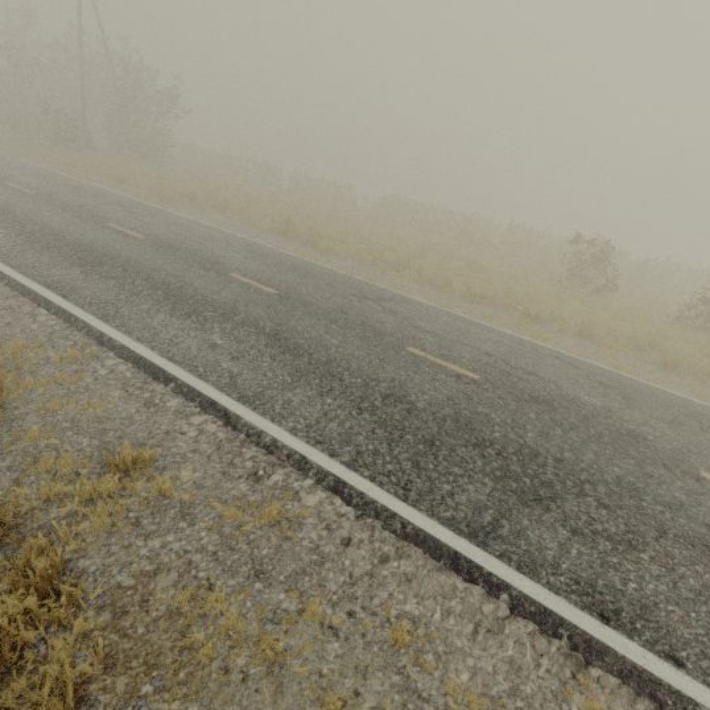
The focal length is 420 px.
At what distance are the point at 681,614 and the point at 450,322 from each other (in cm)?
733

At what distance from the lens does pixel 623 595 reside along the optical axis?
148 inches

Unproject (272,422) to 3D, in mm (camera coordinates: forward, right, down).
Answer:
(5474, -1050, 889)

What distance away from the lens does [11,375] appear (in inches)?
226

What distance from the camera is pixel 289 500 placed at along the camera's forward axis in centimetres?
450

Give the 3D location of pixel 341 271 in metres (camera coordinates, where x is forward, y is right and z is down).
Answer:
(13.13, -0.38, -2.53)

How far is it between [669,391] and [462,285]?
20.8 ft

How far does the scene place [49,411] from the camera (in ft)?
17.3

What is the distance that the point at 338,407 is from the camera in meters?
5.96

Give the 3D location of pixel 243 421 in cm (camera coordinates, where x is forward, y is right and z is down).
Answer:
(547, -142, 87)

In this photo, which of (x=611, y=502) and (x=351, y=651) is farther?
(x=611, y=502)

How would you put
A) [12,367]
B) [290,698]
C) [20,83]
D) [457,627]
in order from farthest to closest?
[20,83]
[12,367]
[457,627]
[290,698]

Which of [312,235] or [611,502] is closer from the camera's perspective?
[611,502]

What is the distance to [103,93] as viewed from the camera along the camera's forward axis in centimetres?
3200

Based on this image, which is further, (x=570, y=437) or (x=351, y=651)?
(x=570, y=437)

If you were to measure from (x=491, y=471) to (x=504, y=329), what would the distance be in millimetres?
6757

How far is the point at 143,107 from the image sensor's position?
2869cm

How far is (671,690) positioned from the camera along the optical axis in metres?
3.08

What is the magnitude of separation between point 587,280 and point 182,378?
53.6 feet

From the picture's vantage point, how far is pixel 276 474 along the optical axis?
190 inches

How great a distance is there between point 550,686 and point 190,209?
19902 millimetres

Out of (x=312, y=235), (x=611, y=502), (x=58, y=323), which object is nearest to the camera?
(x=611, y=502)
